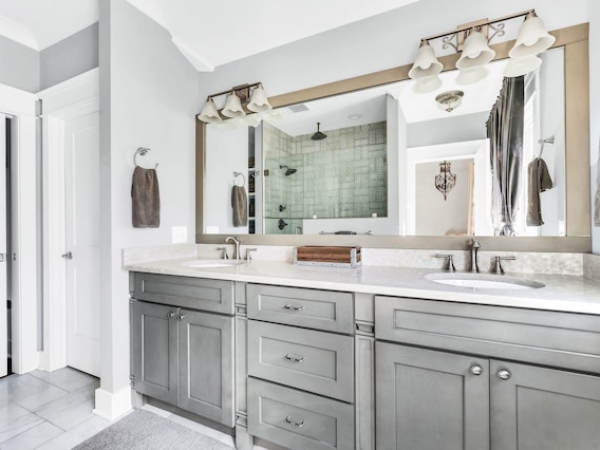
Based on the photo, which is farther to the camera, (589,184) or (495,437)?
(589,184)

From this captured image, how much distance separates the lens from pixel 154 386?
1834 millimetres

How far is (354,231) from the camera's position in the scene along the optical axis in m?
1.92

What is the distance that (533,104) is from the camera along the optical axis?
4.90 feet

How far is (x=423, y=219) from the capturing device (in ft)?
5.67

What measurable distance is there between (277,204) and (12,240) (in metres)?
2.14

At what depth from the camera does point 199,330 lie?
65.2 inches

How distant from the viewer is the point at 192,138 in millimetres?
2505

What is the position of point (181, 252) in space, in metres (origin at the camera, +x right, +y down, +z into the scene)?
(-0.94, 0.22, 2.35)

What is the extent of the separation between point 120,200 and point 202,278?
0.82 metres

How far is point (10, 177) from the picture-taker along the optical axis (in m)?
2.43

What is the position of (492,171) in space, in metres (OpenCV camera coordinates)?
(1.09, -0.30, 1.60)

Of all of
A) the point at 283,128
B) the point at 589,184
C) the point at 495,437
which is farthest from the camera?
the point at 283,128

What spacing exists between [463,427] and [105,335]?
2.02 meters

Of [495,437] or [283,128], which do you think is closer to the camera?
[495,437]

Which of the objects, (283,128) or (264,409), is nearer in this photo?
(264,409)

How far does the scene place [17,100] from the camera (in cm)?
233

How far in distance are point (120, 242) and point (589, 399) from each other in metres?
2.37

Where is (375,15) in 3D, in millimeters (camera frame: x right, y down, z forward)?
(481, -1326, 1830)

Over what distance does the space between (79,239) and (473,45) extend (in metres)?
2.99

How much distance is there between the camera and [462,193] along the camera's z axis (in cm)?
165

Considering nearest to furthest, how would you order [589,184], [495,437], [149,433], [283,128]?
[495,437] < [589,184] < [149,433] < [283,128]

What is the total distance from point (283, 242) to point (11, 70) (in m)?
2.48
